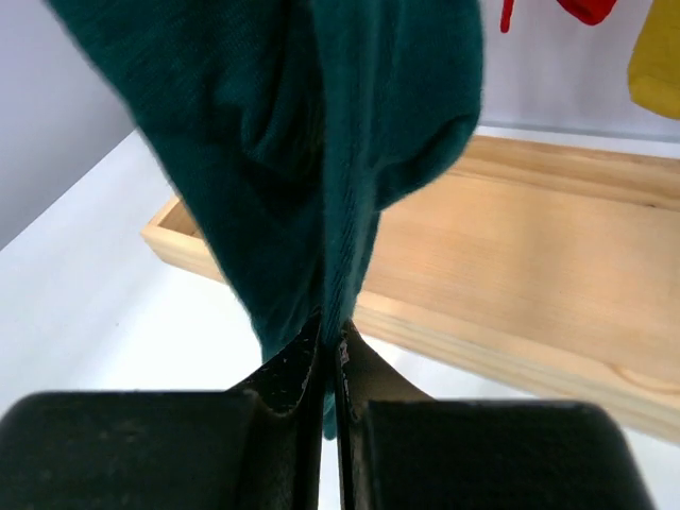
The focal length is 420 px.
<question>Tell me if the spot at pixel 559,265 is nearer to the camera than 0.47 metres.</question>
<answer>Yes</answer>
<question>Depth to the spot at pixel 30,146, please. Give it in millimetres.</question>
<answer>629 millimetres</answer>
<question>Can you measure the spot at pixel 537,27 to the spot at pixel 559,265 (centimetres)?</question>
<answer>26.7 centimetres</answer>
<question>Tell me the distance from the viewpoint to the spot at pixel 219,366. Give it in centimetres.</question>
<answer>38.2 centimetres</answer>
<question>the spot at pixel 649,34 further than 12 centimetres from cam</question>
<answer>Yes</answer>
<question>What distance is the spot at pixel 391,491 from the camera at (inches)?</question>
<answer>1.2 inches</answer>
